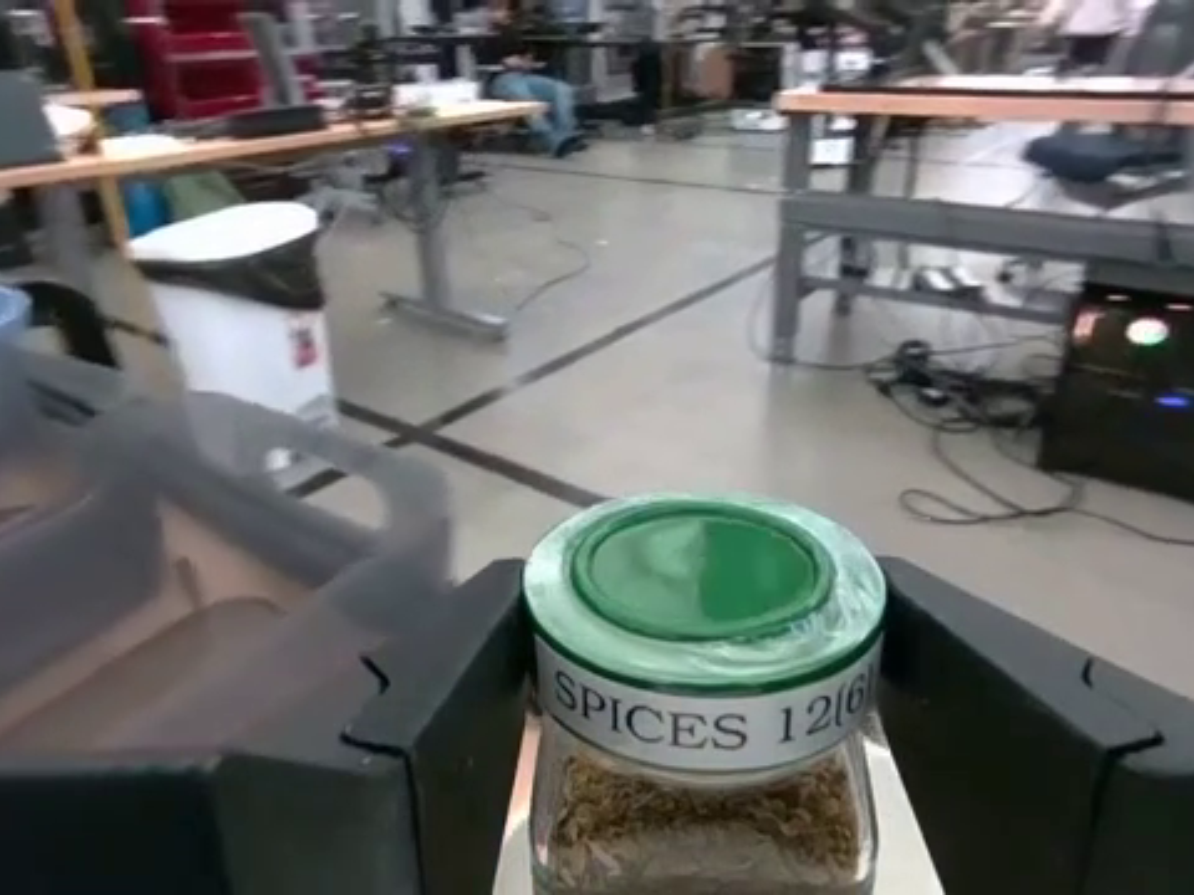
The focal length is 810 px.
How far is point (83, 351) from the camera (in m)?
0.544
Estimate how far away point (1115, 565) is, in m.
1.646
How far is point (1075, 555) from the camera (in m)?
1.684
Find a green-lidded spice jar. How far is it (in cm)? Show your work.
Position in the image: (702, 597)
Edges: (538, 694), (871, 694)
Span in pixels = 871 − 538 = 333 px
True span ≈ 3.7 cm
Depth = focal length × true span ÷ span in pixels = 810 × 3.7 ÷ 333 = 9.0 cm
